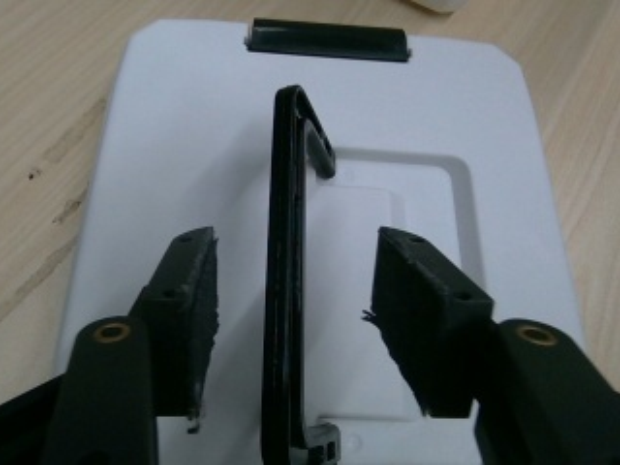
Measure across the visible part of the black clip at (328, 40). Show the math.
Actual span ~ 6.8 cm
Edge pixels: (249, 34), (407, 46)
Apparent span = sqrt((407 - 249)**2 + (46 - 34)**2) = 158 px
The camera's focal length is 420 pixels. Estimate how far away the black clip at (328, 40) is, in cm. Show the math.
Depth = focal length * actual span / apparent span = 420 * 6.8 / 158 = 18.1 cm
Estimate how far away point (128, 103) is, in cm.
16.8
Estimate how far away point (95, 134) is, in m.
0.191
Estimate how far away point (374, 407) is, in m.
0.133
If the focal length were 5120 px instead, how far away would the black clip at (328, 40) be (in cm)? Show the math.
Depth = focal length * actual span / apparent span = 5120 * 6.8 / 158 = 220.4 cm
